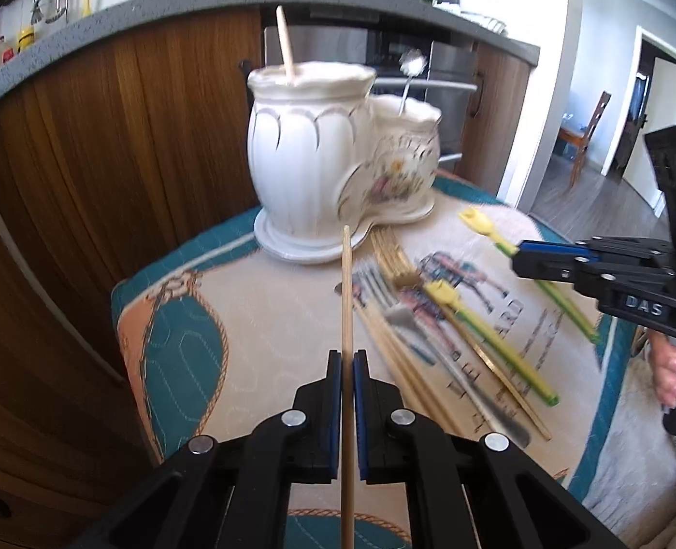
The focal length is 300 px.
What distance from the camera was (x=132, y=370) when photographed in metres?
0.176

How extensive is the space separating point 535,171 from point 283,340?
1.349m

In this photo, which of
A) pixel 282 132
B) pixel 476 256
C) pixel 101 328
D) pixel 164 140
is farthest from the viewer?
pixel 101 328

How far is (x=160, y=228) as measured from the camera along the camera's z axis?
1.412 feet

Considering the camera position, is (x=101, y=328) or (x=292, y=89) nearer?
(x=292, y=89)

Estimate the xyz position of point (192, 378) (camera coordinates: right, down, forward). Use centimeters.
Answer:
(-9.6, 6.7, 17.0)

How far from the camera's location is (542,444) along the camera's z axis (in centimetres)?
13.8

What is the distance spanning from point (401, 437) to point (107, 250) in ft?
1.682

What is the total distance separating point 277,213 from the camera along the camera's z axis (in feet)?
0.706

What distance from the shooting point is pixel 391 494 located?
5.01 inches

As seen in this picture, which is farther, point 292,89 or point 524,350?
point 524,350

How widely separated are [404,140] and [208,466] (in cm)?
23.7

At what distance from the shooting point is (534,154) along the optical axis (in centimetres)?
94.9

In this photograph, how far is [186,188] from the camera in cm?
42.2

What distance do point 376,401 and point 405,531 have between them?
0.344 feet

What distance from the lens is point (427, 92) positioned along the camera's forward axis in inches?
23.22

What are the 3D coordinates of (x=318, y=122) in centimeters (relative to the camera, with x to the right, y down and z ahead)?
(-1.2, -9.0, 16.1)

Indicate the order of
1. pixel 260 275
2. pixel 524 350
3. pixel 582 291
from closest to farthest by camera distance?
1. pixel 582 291
2. pixel 524 350
3. pixel 260 275

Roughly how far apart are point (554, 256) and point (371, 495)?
0.174 m

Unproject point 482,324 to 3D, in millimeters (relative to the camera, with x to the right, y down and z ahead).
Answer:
(110, 37, 206)

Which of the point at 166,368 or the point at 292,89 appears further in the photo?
the point at 166,368

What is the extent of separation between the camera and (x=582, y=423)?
14.1 centimetres

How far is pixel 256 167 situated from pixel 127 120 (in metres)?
0.296
